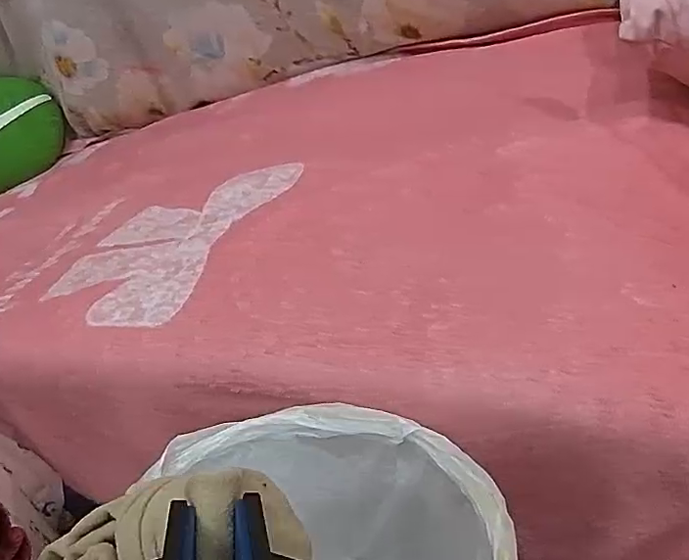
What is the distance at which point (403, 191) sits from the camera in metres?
0.510

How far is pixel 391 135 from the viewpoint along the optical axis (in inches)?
24.47

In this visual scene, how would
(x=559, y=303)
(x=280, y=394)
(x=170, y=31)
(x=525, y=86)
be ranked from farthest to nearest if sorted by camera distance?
(x=170, y=31)
(x=525, y=86)
(x=280, y=394)
(x=559, y=303)

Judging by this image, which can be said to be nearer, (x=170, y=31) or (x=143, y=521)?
(x=143, y=521)

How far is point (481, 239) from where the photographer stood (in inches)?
16.45

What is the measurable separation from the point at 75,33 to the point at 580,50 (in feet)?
2.938

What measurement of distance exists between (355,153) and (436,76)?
0.701 feet

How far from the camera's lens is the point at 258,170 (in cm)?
66.2

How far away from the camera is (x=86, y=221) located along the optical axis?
28.96 inches

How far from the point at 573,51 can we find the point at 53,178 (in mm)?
880

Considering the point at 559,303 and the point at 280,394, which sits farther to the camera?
the point at 280,394

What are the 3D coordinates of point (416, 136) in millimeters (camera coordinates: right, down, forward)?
(76, -144, 601)

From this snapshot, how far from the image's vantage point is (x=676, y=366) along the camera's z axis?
0.926ft

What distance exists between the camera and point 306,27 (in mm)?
927

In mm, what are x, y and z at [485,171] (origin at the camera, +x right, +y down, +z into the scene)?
(119, -91, 494)

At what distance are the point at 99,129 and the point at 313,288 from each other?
98.6 centimetres

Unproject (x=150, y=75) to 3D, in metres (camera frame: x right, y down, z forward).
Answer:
(-0.358, -0.410, 1.104)

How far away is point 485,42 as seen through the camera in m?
0.820

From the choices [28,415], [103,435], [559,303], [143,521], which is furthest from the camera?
[28,415]

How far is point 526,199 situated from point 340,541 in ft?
0.926

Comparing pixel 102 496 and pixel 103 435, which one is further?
pixel 102 496

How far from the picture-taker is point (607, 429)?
0.280 meters

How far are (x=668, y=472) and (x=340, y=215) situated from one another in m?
0.328
